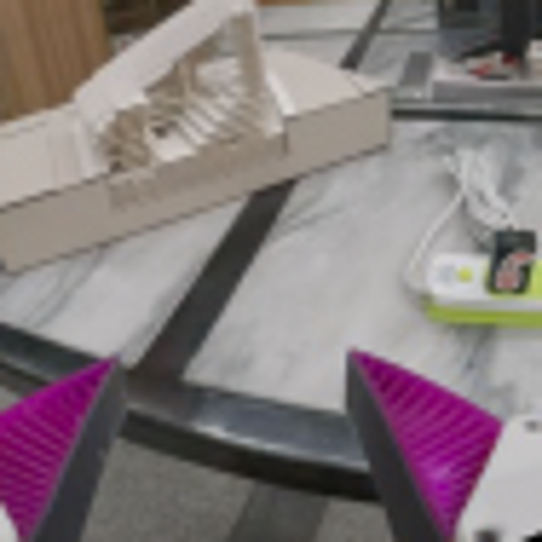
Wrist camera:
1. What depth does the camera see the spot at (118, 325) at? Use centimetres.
46.7 centimetres.
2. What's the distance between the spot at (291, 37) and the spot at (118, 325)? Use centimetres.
112.2 centimetres.
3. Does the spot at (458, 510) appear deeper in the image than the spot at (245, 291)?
No.
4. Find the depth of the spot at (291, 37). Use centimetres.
131.4 centimetres.
